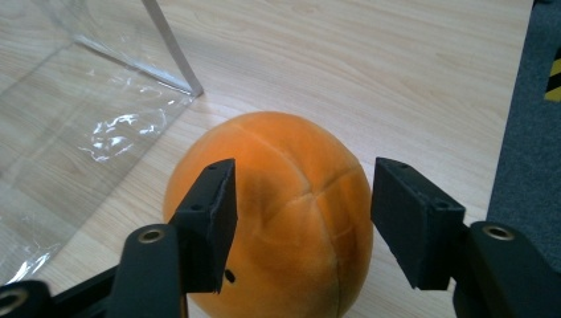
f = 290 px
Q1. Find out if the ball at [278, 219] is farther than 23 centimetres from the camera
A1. no

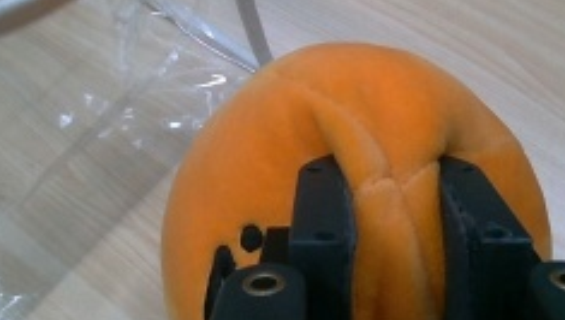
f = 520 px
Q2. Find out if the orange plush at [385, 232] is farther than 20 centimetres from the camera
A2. no

